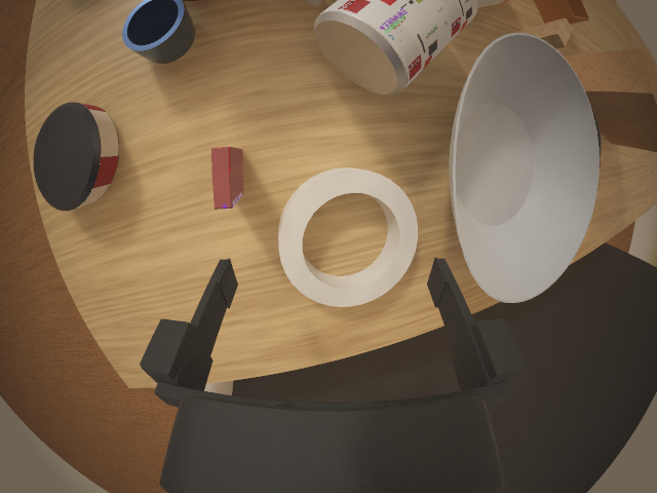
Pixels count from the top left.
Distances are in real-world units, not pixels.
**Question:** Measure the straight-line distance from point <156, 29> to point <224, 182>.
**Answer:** Approximately 157 mm.

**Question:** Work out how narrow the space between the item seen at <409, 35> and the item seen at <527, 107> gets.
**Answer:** Approximately 24 mm.

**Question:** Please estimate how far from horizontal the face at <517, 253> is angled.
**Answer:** Approximately 51 degrees.

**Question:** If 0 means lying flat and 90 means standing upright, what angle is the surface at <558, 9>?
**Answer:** Approximately 90 degrees.

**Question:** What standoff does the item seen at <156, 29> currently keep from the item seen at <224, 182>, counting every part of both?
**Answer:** Approximately 88 mm.

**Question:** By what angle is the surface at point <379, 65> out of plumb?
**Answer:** Approximately 0 degrees.

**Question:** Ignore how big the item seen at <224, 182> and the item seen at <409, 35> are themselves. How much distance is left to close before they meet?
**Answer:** Approximately 92 mm.

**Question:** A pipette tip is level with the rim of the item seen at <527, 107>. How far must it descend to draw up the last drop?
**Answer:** Approximately 69 mm.

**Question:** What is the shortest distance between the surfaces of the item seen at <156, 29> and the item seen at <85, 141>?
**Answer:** Approximately 52 mm.

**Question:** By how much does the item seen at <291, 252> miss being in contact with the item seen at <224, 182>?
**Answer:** Approximately 33 mm.

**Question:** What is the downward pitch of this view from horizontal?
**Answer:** Approximately 67 degrees.

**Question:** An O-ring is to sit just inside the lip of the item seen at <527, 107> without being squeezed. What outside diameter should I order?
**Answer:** Approximately 235 mm.

